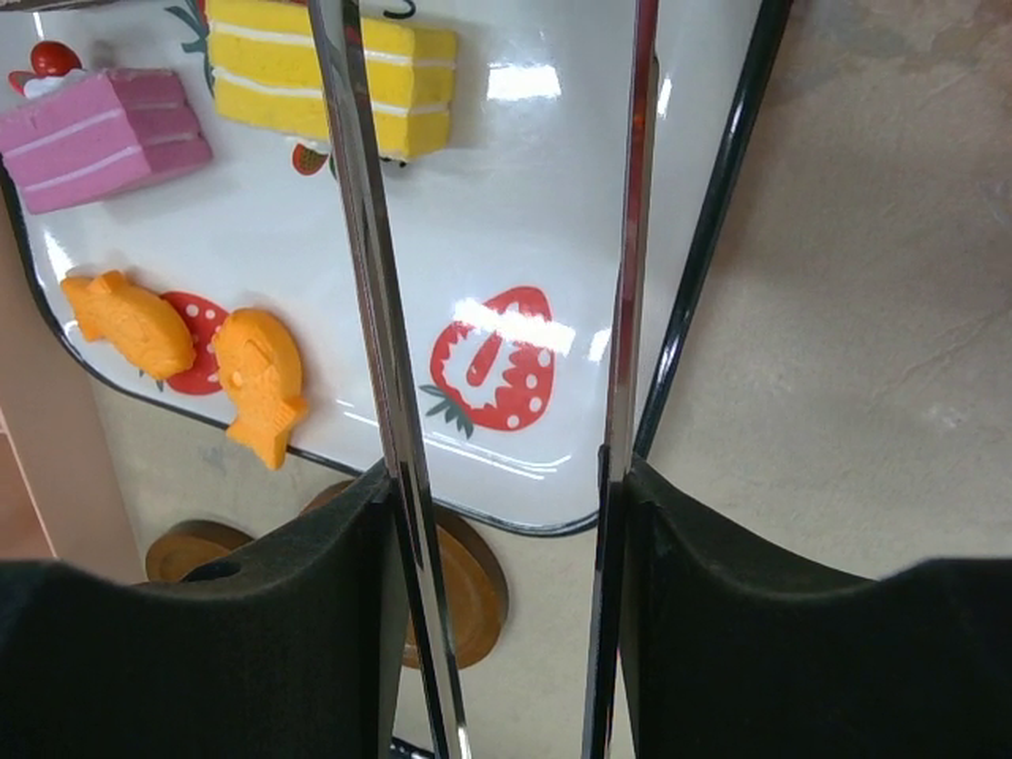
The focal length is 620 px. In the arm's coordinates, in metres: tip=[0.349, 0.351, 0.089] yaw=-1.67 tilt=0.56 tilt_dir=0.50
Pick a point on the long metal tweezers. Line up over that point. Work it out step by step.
Long metal tweezers: at (388, 332)
Spot straight below the gripper: (582, 350)
Offset right in the picture ≈ -0.006 m
Offset up in the picture ≈ 0.044 m
Picture right, in the arm's axes = (cos(yaw), sin(yaw)) = (cos(-1.67), sin(-1.67)) = (-0.099, -0.995)
Picture up, in the arm's axes = (-sin(yaw), cos(yaw)) = (0.995, -0.099)
Move = offset right × picture right + offset up × picture up = -0.006 × (-0.099, -0.995) + 0.044 × (0.995, -0.099) = (0.044, 0.002) m
Target = tip + move = (0.349, 0.351) + (0.044, 0.002) = (0.393, 0.353) m
Length of the move = √(0.044² + 0.002²) = 0.044 m
Lined up already (within 0.02 m)? 0.044 ≥ 0.02, so no
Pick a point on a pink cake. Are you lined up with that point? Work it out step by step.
Pink cake: at (117, 130)
Spot straight below the gripper: (582, 350)
Offset right in the picture ≈ -0.146 m
Offset up in the picture ≈ 0.070 m
Picture right, in the arm's axes = (cos(yaw), sin(yaw)) = (cos(-1.67), sin(-1.67)) = (-0.099, -0.995)
Picture up, in the arm's axes = (-sin(yaw), cos(yaw)) = (0.995, -0.099)
Move = offset right × picture right + offset up × picture up = -0.146 × (-0.099, -0.995) + 0.070 × (0.995, -0.099) = (0.084, 0.138) m
Target = tip + move = (0.349, 0.351) + (0.084, 0.138) = (0.433, 0.489) m
Length of the move = √(0.084² + 0.138²) = 0.162 m
Lined up (within 0.02 m)? 0.162 ≥ 0.02, so no
